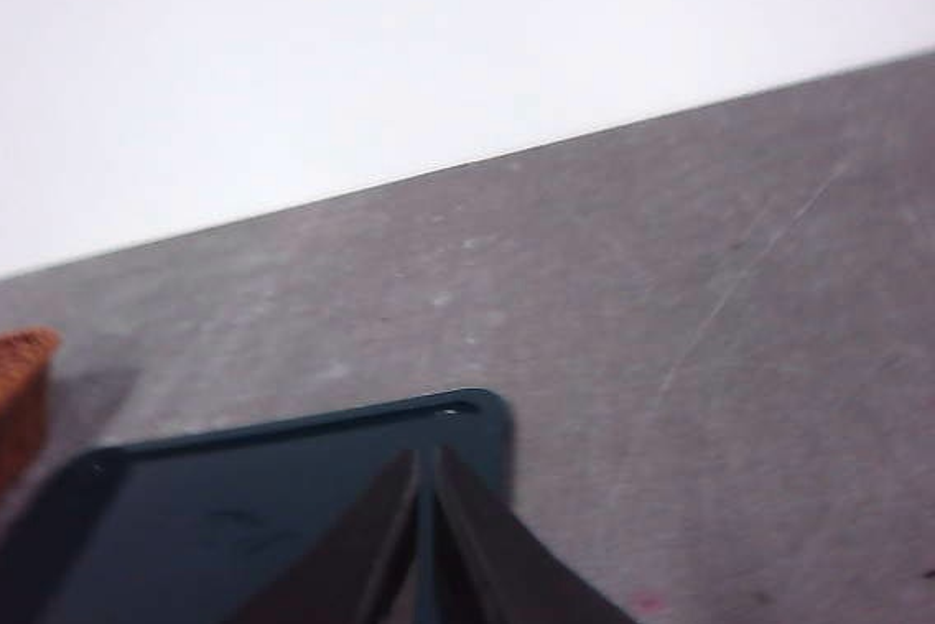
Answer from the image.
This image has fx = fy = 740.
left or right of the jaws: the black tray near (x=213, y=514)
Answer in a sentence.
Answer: With respect to the fingers, the black tray near (x=213, y=514) is located on the left.
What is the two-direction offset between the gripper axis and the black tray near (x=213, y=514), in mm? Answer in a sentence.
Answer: The sideways and vertical offset from the gripper's axis to the black tray near (x=213, y=514) is 101 mm left and 160 mm down.
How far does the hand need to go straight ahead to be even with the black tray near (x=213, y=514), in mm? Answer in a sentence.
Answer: Projected onto the approach axis, the distance from the fingertips to the black tray near (x=213, y=514) comes to 193 mm.
